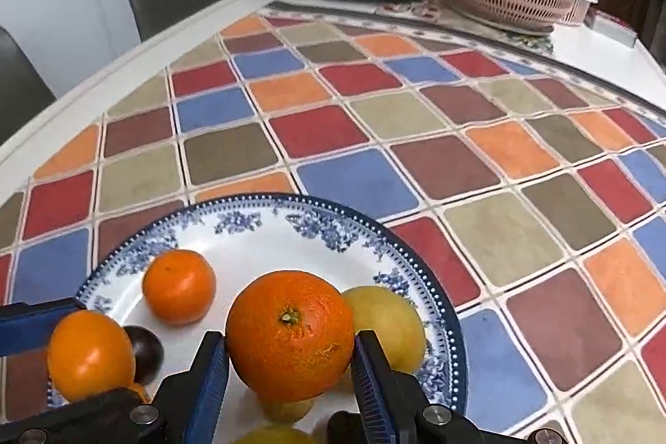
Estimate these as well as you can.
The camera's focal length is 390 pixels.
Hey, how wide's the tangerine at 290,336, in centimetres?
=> ~4.1 centimetres.
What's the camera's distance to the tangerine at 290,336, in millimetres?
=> ~106 millimetres.
